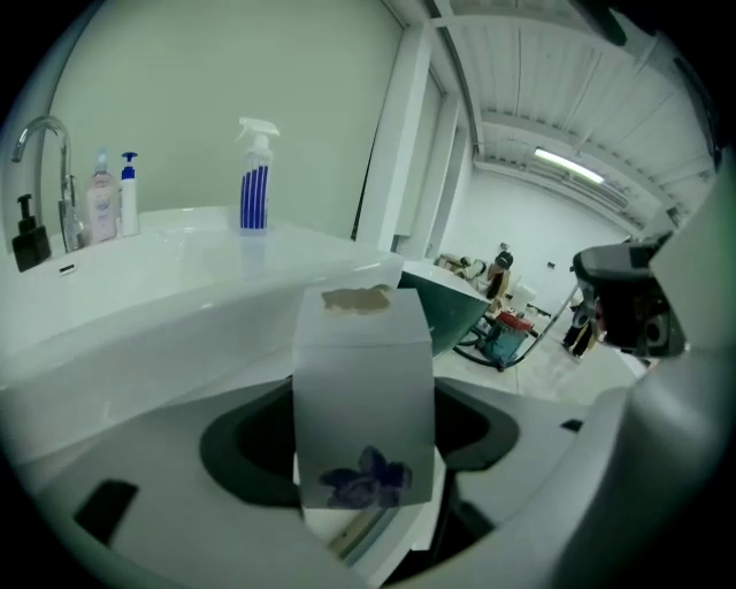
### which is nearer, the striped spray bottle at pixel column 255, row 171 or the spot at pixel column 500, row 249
From the camera's viewpoint, the closer of the striped spray bottle at pixel column 255, row 171 and the spot at pixel column 500, row 249 is the striped spray bottle at pixel column 255, row 171.

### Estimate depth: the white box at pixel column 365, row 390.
Relative to the camera, the white box at pixel column 365, row 390 sits at a depth of 0.087 m.

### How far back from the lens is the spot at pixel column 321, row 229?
The spot at pixel column 321, row 229 appears at a camera distance of 0.962 m.

